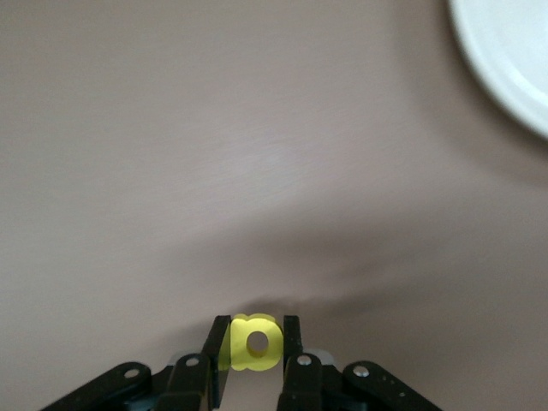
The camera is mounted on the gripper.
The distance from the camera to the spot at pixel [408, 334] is 19.2 cm.
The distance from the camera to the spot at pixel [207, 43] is 19.6 cm.
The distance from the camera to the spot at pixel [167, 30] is 19.7 cm.
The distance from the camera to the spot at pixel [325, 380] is 11.2 cm.
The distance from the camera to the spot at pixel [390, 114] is 19.2 cm.
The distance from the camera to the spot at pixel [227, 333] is 14.8 cm.
